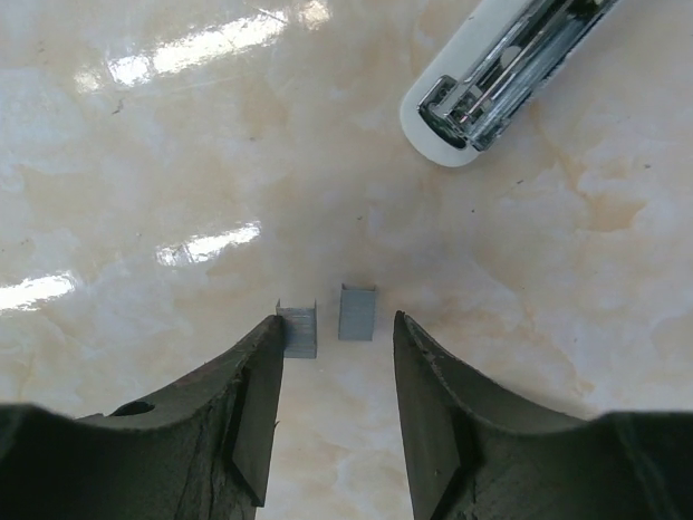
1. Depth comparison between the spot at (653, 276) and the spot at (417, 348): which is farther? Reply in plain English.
That's the spot at (653, 276).
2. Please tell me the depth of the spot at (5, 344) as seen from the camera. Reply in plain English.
It's 0.169 metres away.
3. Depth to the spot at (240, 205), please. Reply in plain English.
0.149 metres, roughly.
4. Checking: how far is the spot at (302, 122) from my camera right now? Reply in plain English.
Depth: 0.139 metres.
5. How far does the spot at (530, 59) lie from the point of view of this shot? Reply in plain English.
0.109 metres from the camera.
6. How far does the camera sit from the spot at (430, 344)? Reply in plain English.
I'd say 0.115 metres.
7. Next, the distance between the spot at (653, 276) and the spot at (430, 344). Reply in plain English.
approx 0.107 metres
